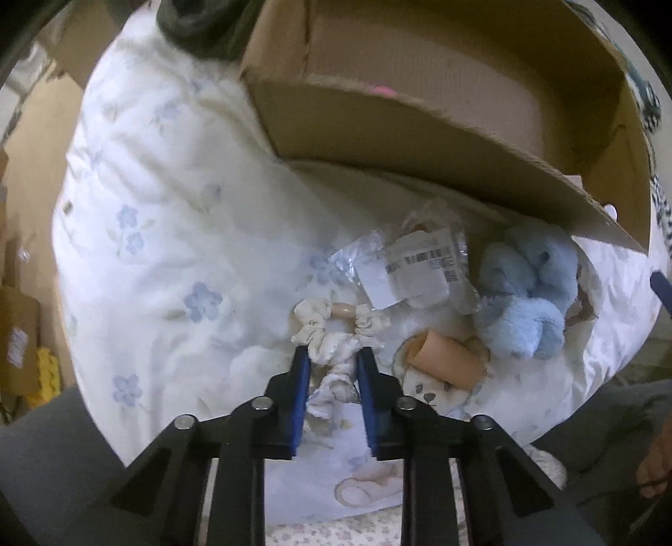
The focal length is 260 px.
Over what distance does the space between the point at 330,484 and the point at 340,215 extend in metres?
0.164

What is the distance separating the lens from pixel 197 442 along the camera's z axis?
0.059m

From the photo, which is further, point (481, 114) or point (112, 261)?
point (481, 114)

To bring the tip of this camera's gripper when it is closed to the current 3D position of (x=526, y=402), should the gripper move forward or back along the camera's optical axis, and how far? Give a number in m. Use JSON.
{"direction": "forward", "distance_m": 0.024}

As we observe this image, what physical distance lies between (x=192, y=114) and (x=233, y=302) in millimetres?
122

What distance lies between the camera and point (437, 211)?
14.1cm

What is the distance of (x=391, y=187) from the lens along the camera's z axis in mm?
135

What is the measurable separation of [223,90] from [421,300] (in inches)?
7.08

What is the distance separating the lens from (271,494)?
12.5 centimetres

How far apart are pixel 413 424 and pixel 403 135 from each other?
0.298 feet

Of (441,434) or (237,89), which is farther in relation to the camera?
(237,89)

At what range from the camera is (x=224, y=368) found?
12.6 cm

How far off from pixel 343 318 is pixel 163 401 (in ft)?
0.386

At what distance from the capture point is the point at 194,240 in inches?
4.87

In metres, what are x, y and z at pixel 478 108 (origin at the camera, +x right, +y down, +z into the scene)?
(0.110, -0.135, 0.139)

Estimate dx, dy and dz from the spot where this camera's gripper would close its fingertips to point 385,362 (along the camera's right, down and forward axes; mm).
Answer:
(30, 8, 9)

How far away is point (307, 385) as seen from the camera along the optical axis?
10.0 centimetres

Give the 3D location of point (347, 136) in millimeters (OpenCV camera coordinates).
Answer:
(5, -55, 85)

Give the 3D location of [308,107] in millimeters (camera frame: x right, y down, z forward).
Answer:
(-7, -52, 62)

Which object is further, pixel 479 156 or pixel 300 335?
pixel 300 335

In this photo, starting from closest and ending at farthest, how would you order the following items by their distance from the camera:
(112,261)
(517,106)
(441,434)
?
(441,434)
(112,261)
(517,106)

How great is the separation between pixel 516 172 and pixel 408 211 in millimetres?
71

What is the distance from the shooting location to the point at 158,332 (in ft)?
0.394

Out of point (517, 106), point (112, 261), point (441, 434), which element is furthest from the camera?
point (517, 106)

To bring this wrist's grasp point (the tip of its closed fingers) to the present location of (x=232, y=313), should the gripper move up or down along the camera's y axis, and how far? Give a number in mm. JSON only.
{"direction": "up", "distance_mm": 20}

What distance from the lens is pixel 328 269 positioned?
0.439ft

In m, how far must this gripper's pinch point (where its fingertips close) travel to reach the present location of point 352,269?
0.045
